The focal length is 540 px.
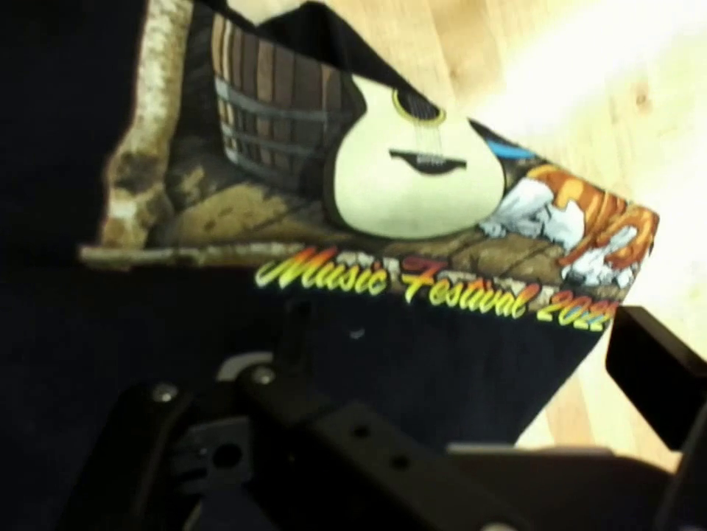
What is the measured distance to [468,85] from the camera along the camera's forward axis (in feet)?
0.787

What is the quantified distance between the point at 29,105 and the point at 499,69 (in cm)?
18.6

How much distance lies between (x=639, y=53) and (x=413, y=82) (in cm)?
12.3

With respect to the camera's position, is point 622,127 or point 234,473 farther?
point 622,127

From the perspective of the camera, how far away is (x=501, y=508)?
71 millimetres

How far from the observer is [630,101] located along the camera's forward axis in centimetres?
26.9

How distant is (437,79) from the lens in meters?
0.235

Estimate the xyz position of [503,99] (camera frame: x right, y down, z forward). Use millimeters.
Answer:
(69, -76, 247)

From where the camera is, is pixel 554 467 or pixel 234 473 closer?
pixel 554 467

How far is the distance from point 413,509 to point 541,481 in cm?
2.8

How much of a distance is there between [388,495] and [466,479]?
1.1cm

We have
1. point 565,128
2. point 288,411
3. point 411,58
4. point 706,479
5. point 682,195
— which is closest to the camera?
point 706,479

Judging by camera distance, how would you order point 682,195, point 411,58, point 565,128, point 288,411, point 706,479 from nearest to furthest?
1. point 706,479
2. point 288,411
3. point 411,58
4. point 565,128
5. point 682,195

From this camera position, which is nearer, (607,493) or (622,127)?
(607,493)

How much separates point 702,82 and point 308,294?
0.245 metres

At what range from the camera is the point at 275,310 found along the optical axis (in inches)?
7.25

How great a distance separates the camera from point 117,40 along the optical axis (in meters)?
0.152

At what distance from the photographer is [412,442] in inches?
3.45

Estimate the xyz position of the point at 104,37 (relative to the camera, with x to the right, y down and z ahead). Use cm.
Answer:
(-6.9, -6.3, 15.2)

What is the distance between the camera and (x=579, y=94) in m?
0.259

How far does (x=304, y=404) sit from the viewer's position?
101 mm

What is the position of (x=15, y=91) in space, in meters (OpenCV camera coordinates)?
(-0.093, -0.048, 0.150)
